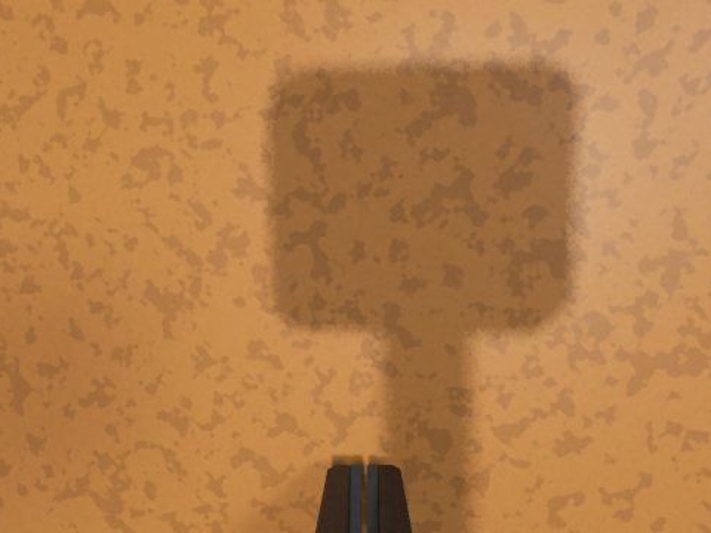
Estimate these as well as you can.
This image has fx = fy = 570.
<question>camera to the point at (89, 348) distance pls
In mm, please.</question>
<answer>Somewhere near 112 millimetres.</answer>
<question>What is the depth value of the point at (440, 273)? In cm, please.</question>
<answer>Maybe 9.9 centimetres.</answer>
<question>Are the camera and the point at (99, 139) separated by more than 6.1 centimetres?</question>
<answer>yes</answer>
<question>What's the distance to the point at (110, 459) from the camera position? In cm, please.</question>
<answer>Looks like 11.4 centimetres.</answer>
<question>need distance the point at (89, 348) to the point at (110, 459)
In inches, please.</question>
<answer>approx 0.9 inches</answer>
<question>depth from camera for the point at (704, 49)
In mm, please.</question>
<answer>Maybe 87 millimetres.</answer>
